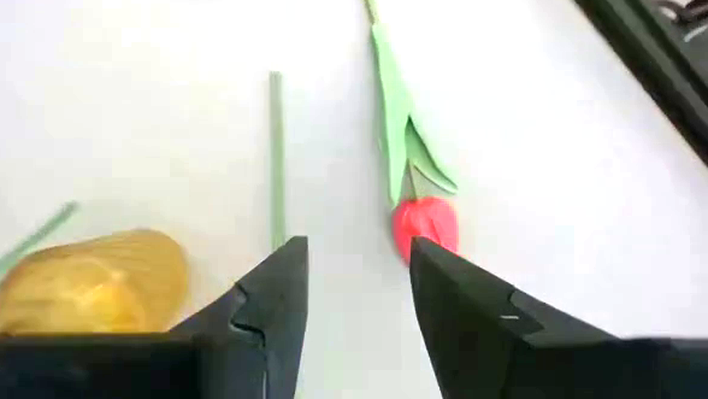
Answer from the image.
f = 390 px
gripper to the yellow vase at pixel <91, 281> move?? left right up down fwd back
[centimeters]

11.0 cm to the left; 4.0 cm down; 4.3 cm forward.

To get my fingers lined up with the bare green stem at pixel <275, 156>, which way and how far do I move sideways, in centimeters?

4.0 cm to the left.

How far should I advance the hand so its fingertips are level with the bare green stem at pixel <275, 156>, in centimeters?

12.8 cm.

